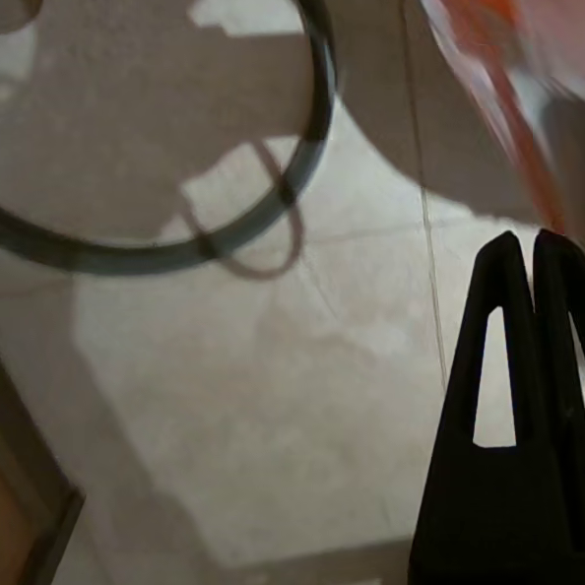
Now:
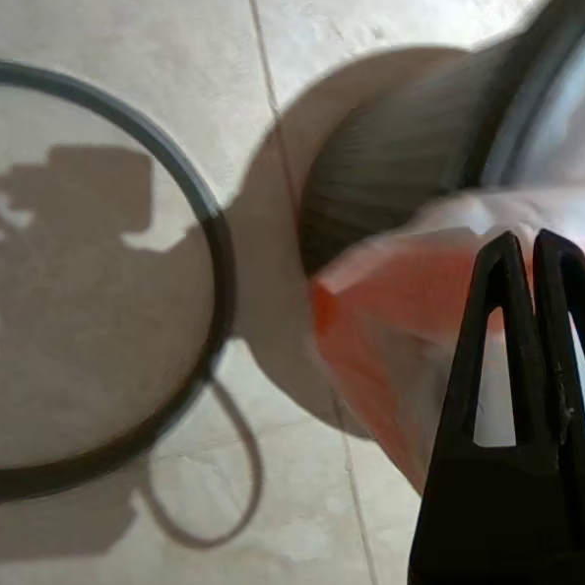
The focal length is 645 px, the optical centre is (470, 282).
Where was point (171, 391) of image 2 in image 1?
[268, 187]
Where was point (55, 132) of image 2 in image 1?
out of view
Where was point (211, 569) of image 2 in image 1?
[301, 351]
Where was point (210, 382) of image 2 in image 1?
[305, 182]
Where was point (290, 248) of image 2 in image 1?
[393, 48]
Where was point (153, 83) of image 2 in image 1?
out of view
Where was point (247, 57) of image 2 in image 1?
out of view
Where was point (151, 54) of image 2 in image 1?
out of view
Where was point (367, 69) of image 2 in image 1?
out of view
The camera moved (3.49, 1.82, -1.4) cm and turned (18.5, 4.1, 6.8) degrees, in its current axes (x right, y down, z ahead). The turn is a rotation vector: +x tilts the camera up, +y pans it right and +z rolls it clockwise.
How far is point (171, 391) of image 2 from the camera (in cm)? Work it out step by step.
Match in image 1: (268, 187)
Lens distortion: small
With the camera's turn undone = (268, 187) rotated by (-18.5, -4.1, -6.8) degrees = (216, 426)
Parallax in x = 216 - 171 = 45 px
Pixels from centre = 216 - 470 = -254 px
Depth = (focal length × move right - pixels from centre × move ahead) / parallax = (645 × 3.49 - (-254) × (-1.4)) / 45 = (2251.05 - 355.6) / 45 = 1895.45 / 45 = 42.1 cm
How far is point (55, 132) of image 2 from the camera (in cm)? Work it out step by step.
Match in image 1: out of view, so can't triangulate
Depth by eye ≈ 37.7 cm
